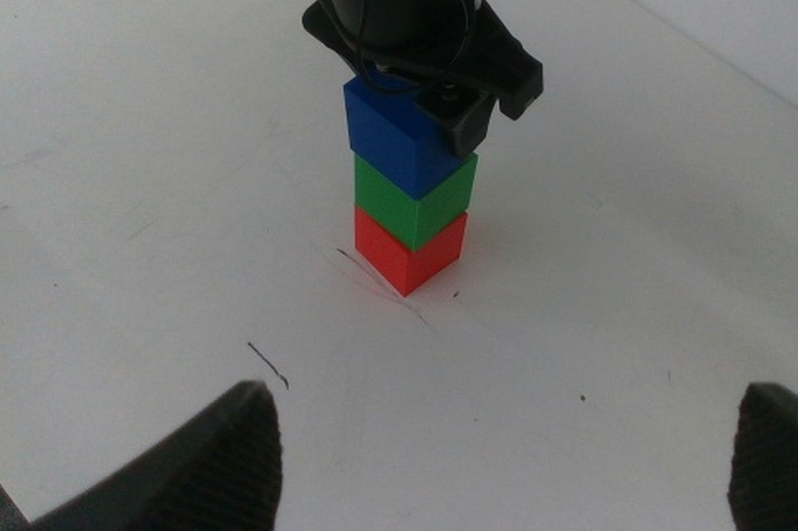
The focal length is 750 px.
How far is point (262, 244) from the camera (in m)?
0.491
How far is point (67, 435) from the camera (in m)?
0.405
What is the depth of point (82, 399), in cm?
41.7
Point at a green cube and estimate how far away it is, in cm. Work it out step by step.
Position in the image: (413, 218)
Edge pixels: (357, 203), (468, 202)
Span in pixels = √((468 - 357)² + (203 - 202)²) = 111 px
Real span ≈ 6.6 cm
Depth = focal length · real span / span in pixels = 750 · 6.6 / 111 = 44.6 cm
